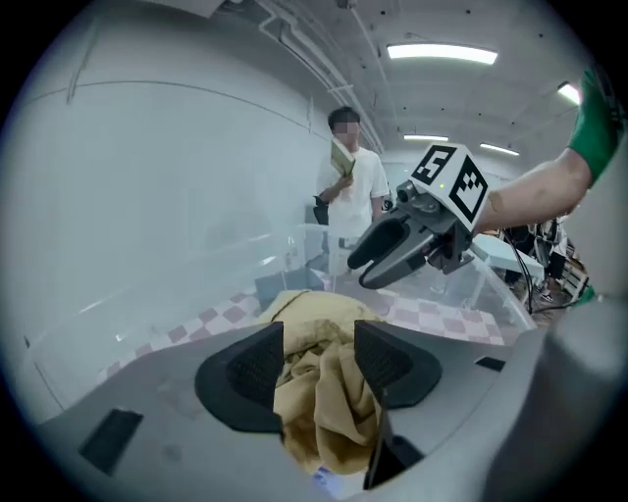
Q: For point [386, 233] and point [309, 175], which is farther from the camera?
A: point [309, 175]
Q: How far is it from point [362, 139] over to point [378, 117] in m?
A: 0.896 m
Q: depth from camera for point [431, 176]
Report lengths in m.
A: 0.130 m
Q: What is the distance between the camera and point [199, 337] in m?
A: 0.347 m
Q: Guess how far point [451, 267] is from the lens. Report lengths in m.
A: 0.165 m
